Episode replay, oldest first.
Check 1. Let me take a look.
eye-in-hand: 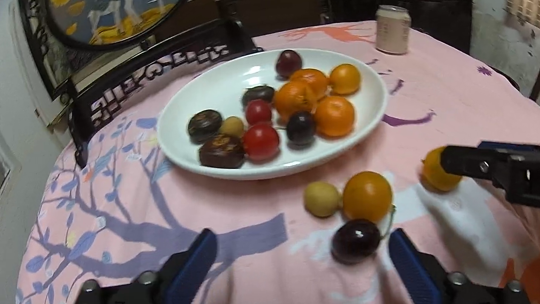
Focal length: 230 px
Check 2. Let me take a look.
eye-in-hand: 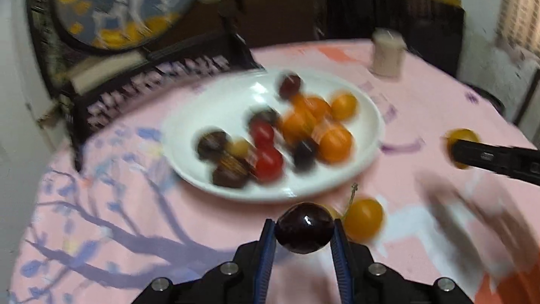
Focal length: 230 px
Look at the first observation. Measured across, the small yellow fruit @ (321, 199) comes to 2.6cm.
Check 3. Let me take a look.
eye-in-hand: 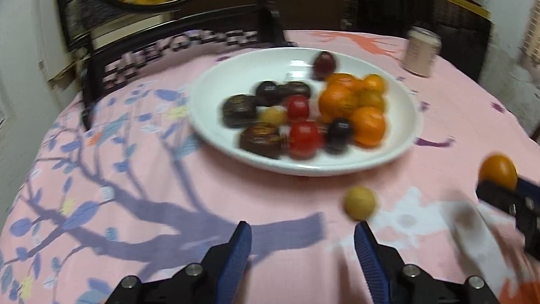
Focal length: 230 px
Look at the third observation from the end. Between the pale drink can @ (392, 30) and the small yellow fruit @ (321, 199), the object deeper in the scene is the pale drink can.
